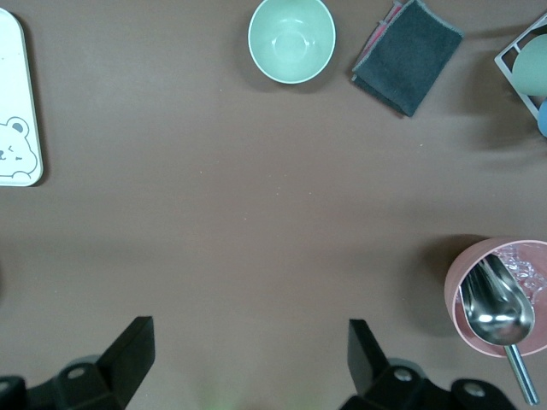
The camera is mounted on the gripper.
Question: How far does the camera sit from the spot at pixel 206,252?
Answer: Approx. 57.8 cm

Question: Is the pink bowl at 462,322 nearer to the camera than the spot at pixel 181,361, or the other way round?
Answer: The pink bowl at 462,322

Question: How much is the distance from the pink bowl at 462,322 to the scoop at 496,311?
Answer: Approx. 5.6 cm

